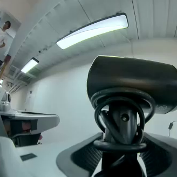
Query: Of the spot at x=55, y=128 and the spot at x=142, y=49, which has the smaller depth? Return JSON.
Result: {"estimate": "spot at x=142, y=49"}
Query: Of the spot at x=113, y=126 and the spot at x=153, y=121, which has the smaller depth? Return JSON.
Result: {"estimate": "spot at x=113, y=126"}
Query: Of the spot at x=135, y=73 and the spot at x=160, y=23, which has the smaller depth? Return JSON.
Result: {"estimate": "spot at x=135, y=73"}
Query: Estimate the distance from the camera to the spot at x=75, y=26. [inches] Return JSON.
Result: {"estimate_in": 48.9}
